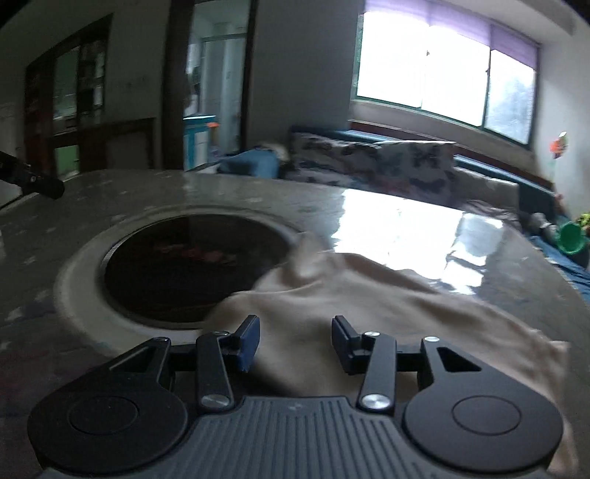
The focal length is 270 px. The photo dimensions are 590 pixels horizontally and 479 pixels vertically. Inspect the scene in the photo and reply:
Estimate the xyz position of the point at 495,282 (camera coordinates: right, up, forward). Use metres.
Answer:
(0.262, -0.035, 0.284)

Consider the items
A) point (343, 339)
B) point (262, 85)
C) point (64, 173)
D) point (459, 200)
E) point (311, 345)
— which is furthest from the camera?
point (64, 173)

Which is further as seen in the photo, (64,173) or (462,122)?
(64,173)

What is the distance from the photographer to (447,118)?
2.108 m

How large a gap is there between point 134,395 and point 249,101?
217.4 cm

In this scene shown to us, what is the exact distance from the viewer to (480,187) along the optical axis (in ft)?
4.933

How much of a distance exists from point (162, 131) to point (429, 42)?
2666 millimetres

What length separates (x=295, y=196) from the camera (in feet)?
1.617

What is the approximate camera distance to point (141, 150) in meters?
2.105

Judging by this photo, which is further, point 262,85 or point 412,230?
point 262,85

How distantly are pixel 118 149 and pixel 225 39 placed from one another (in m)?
2.476

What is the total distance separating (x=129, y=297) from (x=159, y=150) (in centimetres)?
240.8

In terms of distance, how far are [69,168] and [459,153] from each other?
15.767ft

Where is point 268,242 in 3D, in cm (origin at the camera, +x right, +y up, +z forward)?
(-3.0, 1.6, 33.2)

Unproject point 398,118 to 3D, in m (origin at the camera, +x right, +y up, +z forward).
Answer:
(0.943, 1.237, 2.124)

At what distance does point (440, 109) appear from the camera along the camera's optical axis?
6.901 ft

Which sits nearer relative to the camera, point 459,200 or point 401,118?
point 459,200

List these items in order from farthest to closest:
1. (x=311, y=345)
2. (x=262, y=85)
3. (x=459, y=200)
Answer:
1. (x=262, y=85)
2. (x=459, y=200)
3. (x=311, y=345)

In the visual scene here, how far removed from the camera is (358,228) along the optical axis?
388mm

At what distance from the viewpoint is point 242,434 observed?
0.148 feet

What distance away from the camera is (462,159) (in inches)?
63.64

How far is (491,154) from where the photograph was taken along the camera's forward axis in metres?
1.993

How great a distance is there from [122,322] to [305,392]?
0.518 ft
